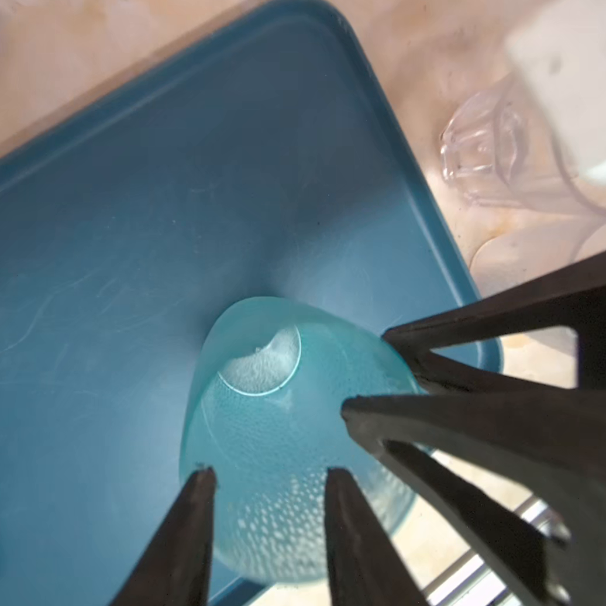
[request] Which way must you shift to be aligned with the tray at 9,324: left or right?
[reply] left
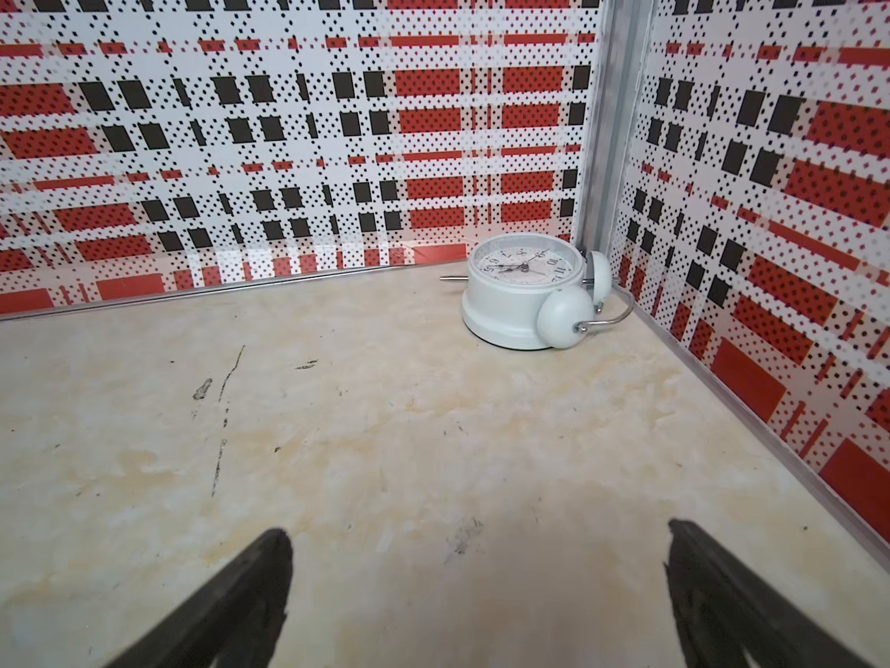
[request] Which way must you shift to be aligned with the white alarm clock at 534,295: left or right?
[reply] right
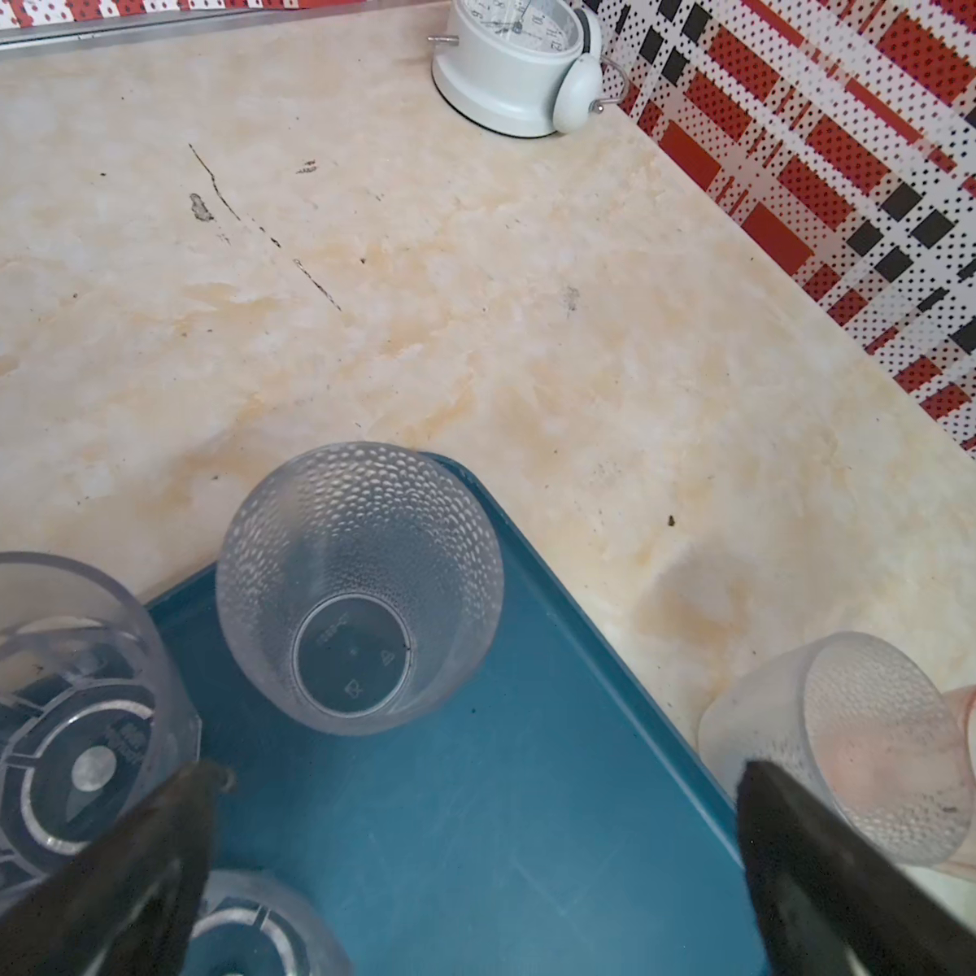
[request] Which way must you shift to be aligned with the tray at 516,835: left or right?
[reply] right
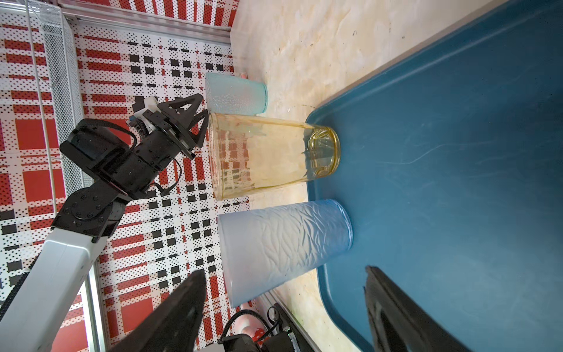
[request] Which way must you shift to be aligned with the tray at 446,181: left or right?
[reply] right
